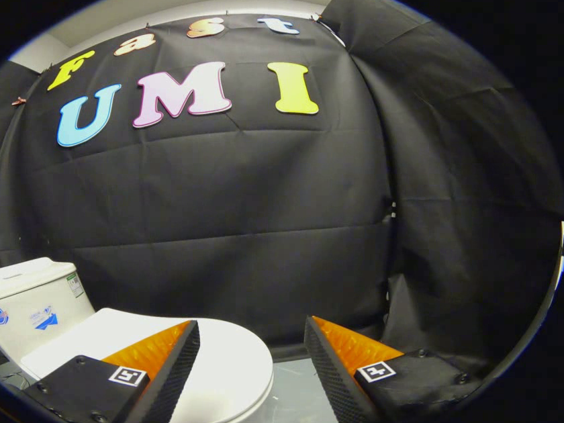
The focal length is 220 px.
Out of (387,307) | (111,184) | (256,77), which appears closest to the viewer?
(111,184)

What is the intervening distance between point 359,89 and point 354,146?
0.352m

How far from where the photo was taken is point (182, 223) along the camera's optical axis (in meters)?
0.639

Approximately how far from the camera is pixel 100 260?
55.4 cm

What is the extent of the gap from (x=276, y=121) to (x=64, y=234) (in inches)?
36.73

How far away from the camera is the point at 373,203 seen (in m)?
0.793

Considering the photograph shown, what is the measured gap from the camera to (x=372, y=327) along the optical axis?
81.5 cm

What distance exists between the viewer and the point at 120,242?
58.1 centimetres

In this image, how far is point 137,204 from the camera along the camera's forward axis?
0.606 metres

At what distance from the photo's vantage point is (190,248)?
64.0 cm

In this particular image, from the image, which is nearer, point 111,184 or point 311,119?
point 111,184

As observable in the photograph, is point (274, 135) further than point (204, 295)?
Yes

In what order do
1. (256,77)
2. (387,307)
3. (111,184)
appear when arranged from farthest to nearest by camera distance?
(387,307), (256,77), (111,184)

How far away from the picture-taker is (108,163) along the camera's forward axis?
0.583m

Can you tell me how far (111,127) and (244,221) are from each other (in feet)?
2.178

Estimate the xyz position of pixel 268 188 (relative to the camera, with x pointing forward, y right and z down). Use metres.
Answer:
(0.707, -0.043, -0.086)

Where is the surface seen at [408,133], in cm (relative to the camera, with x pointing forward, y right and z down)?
(69.8, 49.5, -35.0)

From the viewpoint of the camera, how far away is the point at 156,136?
63.0cm

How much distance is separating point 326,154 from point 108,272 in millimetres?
914

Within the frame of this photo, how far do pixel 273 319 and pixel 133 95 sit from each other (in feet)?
3.736

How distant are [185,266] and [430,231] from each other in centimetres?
84.9

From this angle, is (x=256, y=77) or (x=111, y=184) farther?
(x=256, y=77)

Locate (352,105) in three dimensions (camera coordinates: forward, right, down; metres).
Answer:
(0.793, 0.311, -0.515)
